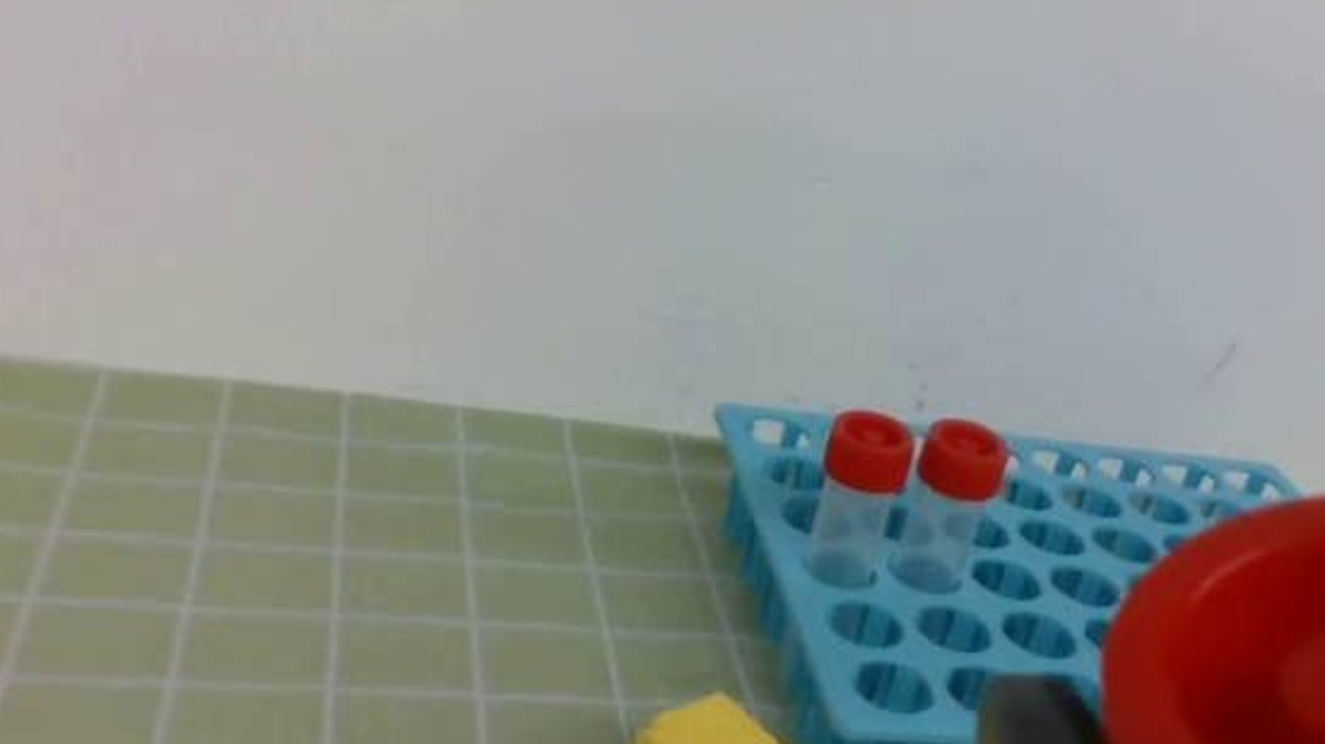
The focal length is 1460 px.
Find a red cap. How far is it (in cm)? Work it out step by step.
Position in the image: (866, 444)
Endpoints: (826, 441), (908, 462)
Apparent size = √((908 − 826)² + (462 − 441)²) = 85 px
Actual size ≈ 2.9 cm
Distance = focal length × actual size ÷ apparent size = 1460 × 2.9 ÷ 85 = 49.8 cm
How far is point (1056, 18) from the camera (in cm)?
63.5
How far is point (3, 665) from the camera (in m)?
0.469
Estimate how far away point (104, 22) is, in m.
0.574
